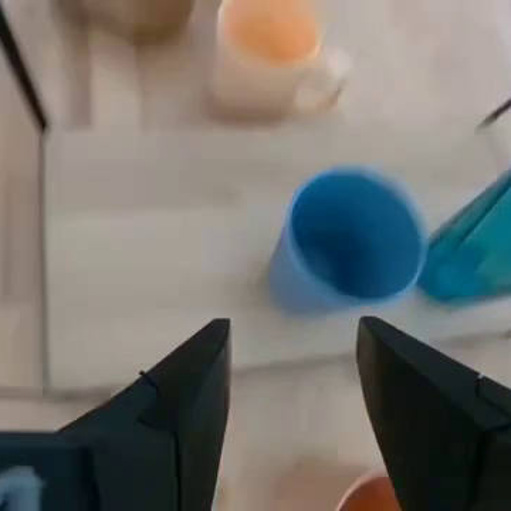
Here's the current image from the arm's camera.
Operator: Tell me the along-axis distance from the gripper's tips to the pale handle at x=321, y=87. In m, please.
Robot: Approx. 0.339 m
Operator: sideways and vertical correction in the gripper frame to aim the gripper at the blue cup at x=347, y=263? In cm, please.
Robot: 5.9 cm right, 6.6 cm down
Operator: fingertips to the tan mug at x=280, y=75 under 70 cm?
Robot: Yes
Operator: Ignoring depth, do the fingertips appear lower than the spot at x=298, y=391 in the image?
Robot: No
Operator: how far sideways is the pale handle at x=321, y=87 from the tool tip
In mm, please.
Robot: 52 mm right
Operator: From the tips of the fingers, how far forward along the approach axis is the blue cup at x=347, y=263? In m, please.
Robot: Approx. 0.216 m
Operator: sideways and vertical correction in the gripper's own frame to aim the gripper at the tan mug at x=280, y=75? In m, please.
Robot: 0.013 m right, 0.062 m up
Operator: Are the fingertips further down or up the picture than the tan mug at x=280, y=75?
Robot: Down
